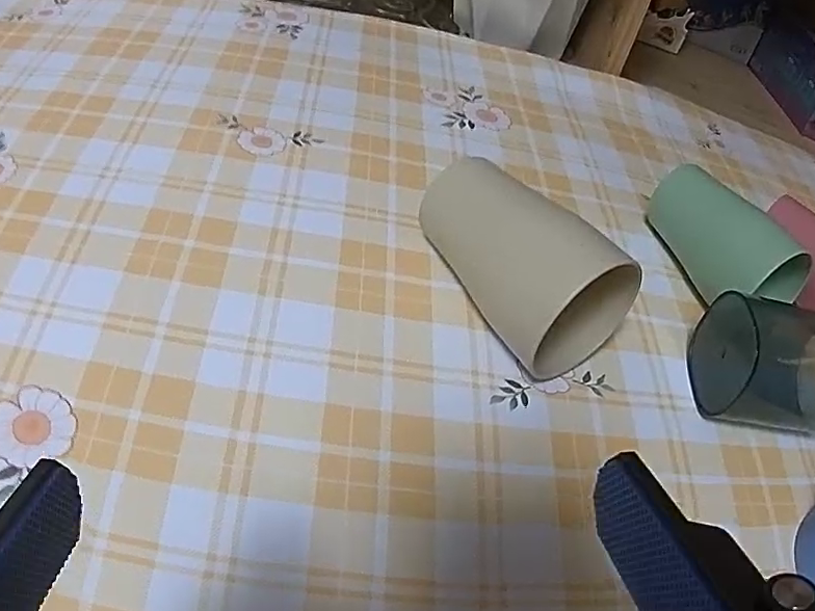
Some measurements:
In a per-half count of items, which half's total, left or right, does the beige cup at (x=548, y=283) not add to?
left
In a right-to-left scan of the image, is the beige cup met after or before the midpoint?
before
